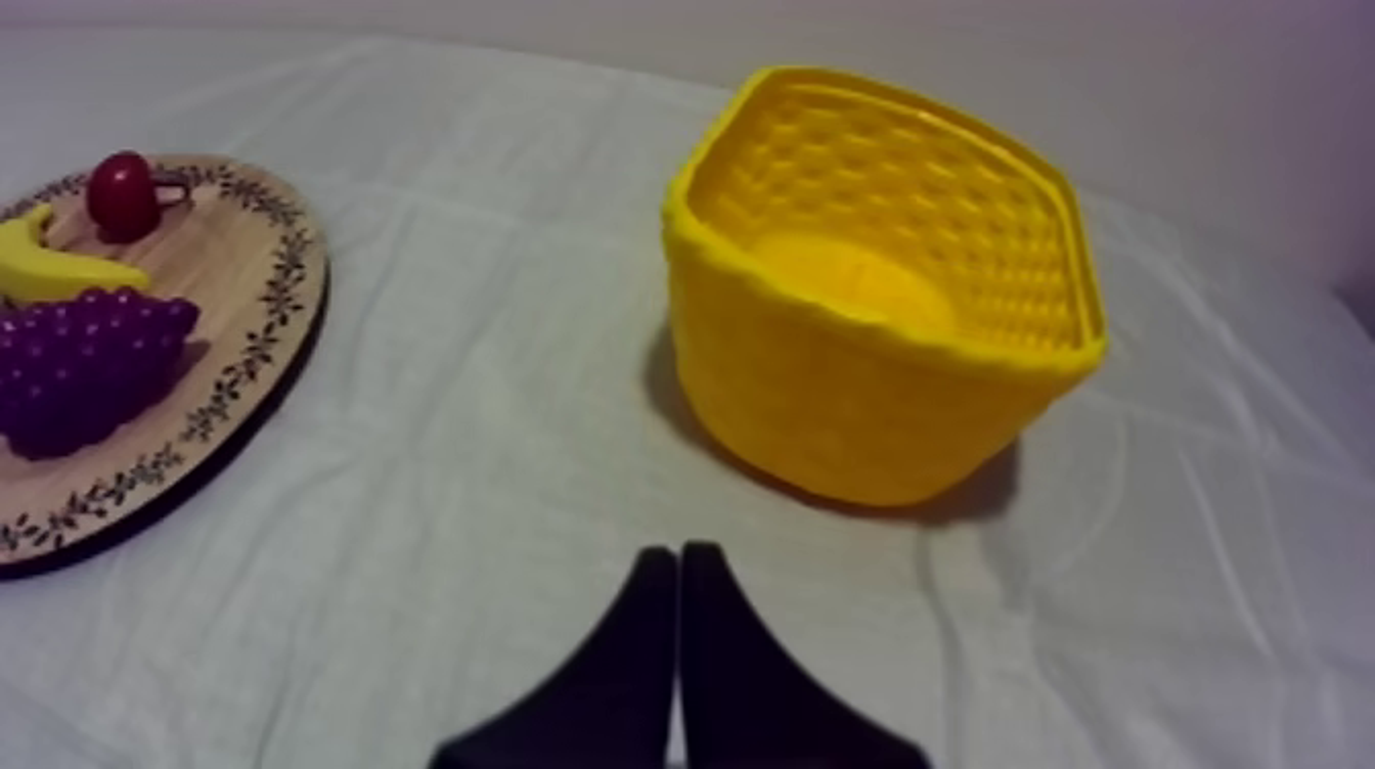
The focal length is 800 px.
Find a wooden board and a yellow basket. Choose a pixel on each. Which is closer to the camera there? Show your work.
Wooden board: at (232, 254), depth ≈ 36.8 cm
Yellow basket: at (891, 324), depth ≈ 25.7 cm
Depths: 25.7 < 36.8
Closer to the camera: yellow basket
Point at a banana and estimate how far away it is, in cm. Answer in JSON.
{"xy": [46, 277], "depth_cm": 29.6}
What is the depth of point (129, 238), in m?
0.368
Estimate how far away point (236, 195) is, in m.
0.401
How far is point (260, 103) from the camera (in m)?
0.496
